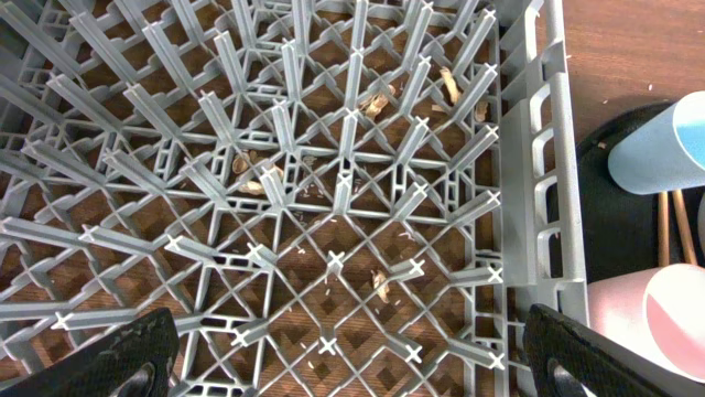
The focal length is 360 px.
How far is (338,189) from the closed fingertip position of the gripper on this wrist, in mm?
168

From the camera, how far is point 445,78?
0.362 metres

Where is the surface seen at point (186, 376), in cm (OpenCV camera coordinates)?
(-12.9, 13.8, 27.6)

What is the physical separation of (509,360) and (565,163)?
0.169 m

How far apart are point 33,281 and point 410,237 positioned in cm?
31.7

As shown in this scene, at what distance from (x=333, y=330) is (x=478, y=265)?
0.142 metres

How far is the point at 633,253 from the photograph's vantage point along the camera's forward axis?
34.3 cm

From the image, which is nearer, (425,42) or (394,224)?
(394,224)

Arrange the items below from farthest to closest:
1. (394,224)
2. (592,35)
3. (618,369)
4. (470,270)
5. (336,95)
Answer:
(592,35), (336,95), (394,224), (470,270), (618,369)

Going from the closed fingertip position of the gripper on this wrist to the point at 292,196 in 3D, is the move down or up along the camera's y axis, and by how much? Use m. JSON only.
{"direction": "up", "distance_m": 0.036}

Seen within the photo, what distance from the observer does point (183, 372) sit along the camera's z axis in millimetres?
275

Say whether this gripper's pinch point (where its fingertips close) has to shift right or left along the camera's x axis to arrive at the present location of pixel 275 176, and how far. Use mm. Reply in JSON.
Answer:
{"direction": "left", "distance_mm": 53}

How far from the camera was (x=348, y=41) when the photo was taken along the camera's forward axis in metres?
0.375

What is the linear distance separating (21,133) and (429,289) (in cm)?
39.2

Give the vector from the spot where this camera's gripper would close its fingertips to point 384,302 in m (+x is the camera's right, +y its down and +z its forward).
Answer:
(0.029, 0.057, 0.219)

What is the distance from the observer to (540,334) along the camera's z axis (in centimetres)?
8.8

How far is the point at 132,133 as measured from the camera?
1.087 ft

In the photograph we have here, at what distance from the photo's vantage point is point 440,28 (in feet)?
1.294

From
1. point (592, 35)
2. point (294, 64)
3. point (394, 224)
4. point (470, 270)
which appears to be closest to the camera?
point (470, 270)

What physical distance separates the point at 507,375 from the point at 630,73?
364 millimetres

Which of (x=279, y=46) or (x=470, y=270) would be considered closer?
(x=470, y=270)

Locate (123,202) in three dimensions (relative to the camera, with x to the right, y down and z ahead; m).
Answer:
(-0.201, 0.003, 0.311)

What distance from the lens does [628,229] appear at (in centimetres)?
34.9

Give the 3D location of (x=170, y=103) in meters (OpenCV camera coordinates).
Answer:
(-0.178, -0.093, 0.345)

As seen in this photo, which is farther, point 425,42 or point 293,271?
point 425,42

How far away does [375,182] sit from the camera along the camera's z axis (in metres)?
0.326

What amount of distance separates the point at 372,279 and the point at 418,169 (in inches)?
4.46
